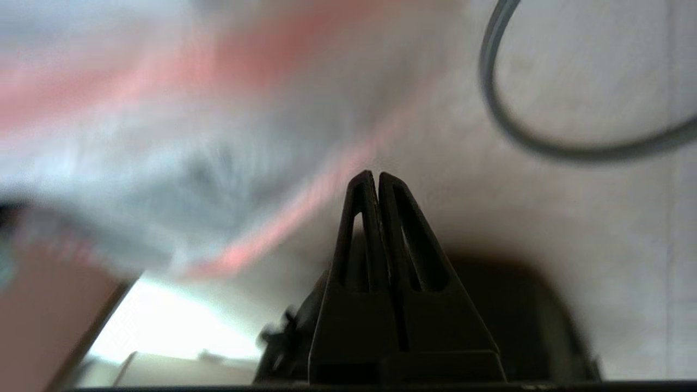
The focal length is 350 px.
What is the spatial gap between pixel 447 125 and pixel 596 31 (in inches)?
6.26

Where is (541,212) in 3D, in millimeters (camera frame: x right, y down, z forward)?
(259, 20, 470)

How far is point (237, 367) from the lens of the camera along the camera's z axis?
1357mm

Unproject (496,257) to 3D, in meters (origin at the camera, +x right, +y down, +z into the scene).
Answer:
(0.234, 0.097, 0.556)

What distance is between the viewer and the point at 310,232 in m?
0.59

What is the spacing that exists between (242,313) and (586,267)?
0.77 m

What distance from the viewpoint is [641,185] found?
16.11 inches

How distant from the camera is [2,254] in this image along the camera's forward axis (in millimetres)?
595

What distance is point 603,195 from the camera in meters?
0.43

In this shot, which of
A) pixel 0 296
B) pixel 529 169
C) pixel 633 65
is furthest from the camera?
pixel 0 296

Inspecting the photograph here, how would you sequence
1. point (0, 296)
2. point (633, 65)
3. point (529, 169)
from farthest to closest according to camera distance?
point (0, 296) > point (529, 169) > point (633, 65)

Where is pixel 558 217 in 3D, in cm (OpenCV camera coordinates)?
(28.4, 2.8, 47.1)

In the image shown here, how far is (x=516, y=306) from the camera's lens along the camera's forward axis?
0.49 m

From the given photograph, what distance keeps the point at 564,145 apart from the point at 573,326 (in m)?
0.40

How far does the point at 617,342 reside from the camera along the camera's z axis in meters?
0.65

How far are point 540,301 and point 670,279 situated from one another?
194 mm

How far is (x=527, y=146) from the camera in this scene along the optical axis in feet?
1.33

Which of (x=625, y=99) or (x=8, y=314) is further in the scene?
(x=8, y=314)

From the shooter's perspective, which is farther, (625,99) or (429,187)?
(429,187)

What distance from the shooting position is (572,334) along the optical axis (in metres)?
0.59

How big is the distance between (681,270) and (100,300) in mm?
1005

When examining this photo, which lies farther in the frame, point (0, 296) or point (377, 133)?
point (0, 296)

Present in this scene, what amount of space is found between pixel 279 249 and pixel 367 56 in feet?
1.32
